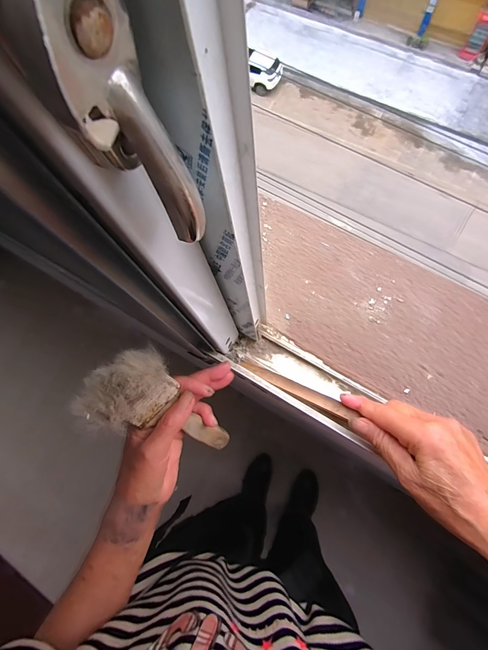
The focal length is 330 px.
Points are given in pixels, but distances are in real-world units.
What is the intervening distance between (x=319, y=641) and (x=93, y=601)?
0.210 m

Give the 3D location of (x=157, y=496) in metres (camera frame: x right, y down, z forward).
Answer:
(-0.076, 0.152, 0.289)

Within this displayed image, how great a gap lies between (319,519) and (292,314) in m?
1.400

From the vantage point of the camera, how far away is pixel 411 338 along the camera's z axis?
0.337 meters

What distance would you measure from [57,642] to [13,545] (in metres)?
1.584

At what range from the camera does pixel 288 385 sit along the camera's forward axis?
1.039 ft

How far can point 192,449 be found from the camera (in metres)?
1.130

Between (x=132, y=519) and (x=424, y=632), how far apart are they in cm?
137.7

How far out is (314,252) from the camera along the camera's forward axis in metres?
0.374

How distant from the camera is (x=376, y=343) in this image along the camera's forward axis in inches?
13.25

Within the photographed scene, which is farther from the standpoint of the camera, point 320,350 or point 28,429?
point 28,429

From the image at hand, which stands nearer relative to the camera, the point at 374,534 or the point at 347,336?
the point at 347,336

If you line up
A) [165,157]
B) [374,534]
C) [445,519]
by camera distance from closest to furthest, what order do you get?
1. [165,157]
2. [445,519]
3. [374,534]

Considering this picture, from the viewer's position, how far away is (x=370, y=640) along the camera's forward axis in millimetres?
1179

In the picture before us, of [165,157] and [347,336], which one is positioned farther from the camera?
[347,336]

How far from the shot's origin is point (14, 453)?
5.077 ft

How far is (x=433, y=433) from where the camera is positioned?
23.3 centimetres

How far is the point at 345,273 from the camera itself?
36.3 centimetres

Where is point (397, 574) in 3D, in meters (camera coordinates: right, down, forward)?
(0.565, 0.919, 1.203)

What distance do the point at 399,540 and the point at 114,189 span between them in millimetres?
1560

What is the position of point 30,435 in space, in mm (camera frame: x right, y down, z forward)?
(-1038, 538, 1589)

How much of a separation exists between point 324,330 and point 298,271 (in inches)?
2.87

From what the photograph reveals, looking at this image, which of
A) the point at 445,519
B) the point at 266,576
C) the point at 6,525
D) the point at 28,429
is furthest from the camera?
the point at 28,429
